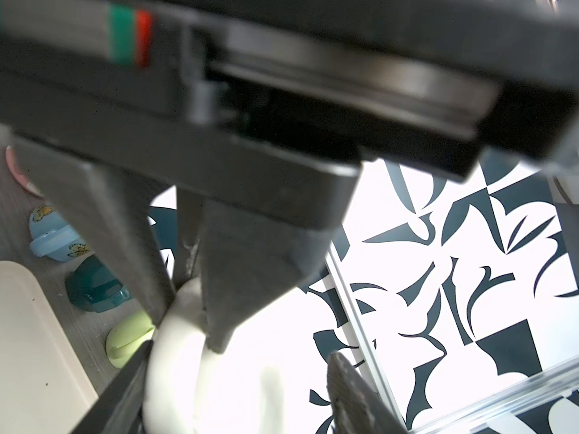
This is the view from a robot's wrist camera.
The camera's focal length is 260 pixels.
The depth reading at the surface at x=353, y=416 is 3 inches.
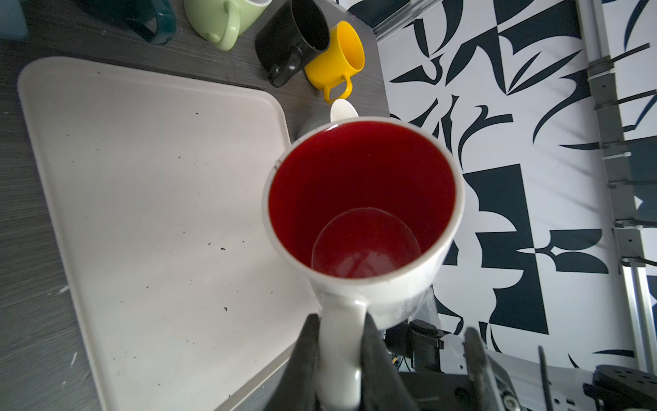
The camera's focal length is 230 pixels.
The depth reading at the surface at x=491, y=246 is 26 inches.
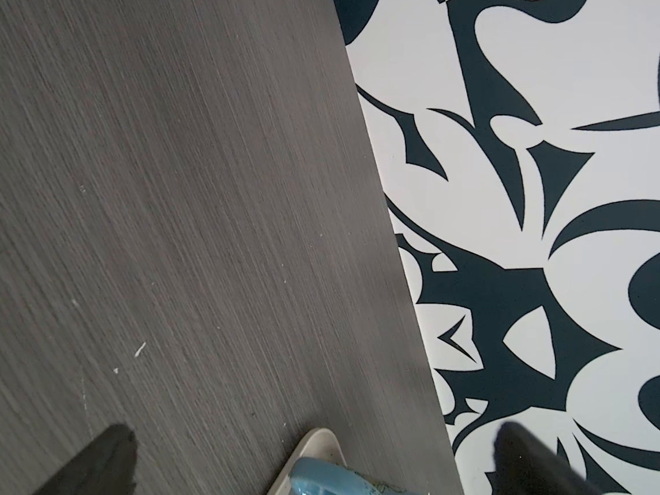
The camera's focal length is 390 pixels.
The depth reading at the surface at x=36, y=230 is 8 inches.
